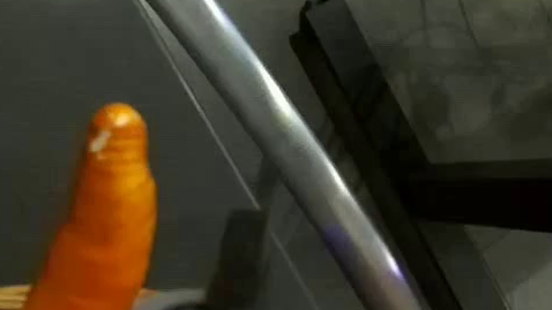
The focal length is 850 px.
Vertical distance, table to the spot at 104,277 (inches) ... 4
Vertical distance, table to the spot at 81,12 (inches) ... 0
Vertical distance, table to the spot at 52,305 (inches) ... 3
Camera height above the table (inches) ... 11
